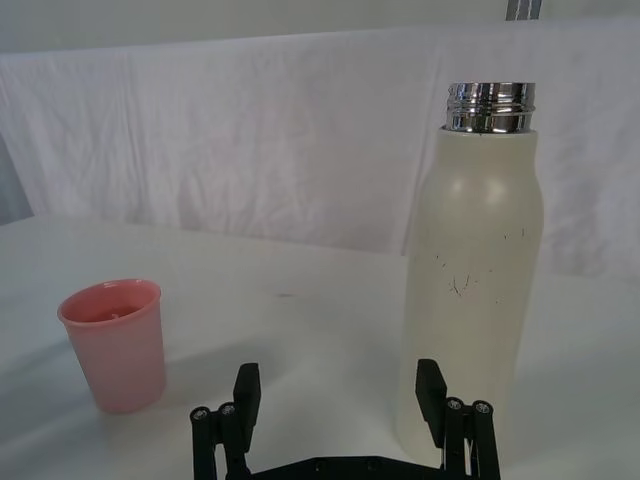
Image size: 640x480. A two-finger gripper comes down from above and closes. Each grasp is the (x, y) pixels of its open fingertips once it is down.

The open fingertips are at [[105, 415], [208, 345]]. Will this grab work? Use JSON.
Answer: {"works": false, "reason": "misses"}

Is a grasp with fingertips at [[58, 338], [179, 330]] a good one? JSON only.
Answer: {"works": true}

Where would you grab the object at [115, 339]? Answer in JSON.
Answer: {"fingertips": [[50, 353], [180, 316]]}

